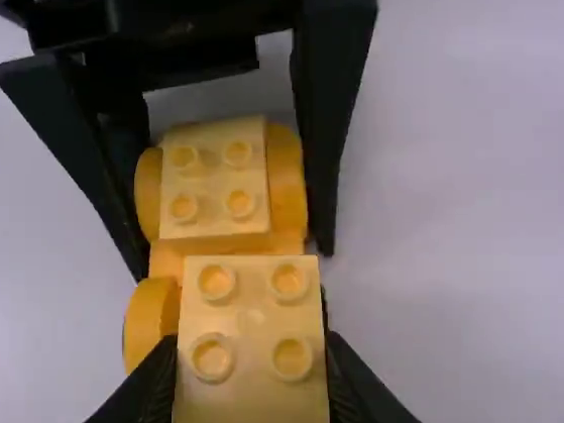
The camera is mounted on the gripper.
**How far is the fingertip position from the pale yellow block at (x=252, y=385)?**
approx 0.6 inches

